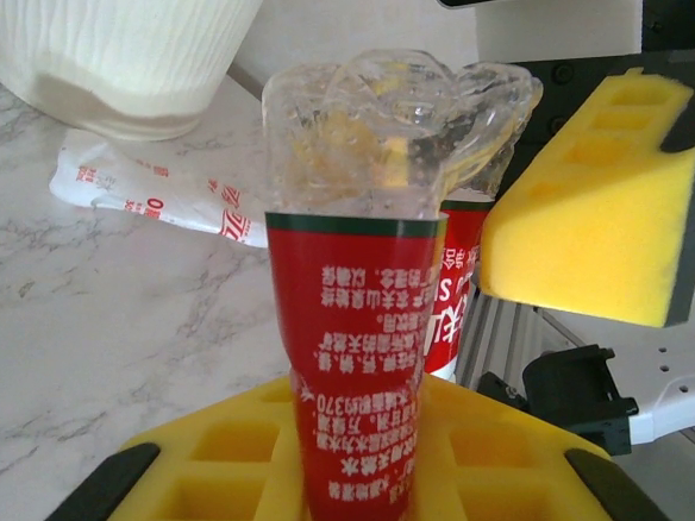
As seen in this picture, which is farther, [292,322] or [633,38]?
[633,38]

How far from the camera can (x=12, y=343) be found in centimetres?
30.0

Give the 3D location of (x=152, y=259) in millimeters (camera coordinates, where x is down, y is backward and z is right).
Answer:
(-1, -396, -164)

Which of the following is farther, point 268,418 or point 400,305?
point 268,418

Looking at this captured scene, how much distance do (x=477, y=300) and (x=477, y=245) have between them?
559mm

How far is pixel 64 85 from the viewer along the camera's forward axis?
411 millimetres

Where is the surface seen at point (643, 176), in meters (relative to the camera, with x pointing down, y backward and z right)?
(-0.014, -0.076, 0.050)

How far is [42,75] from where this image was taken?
1.336 feet

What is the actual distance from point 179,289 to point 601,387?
346 millimetres

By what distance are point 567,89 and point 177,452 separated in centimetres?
13.4

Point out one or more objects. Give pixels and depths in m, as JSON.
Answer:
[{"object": "bottle", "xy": [356, 326], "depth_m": 0.053}]

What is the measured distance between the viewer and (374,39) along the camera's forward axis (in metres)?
0.618

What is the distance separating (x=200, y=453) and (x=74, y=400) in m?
0.282

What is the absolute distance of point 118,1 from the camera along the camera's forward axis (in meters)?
0.357

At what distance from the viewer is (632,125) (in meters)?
0.091

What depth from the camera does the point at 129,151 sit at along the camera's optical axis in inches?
18.13

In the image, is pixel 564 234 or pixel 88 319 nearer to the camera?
pixel 564 234

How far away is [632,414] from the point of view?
33.0 cm
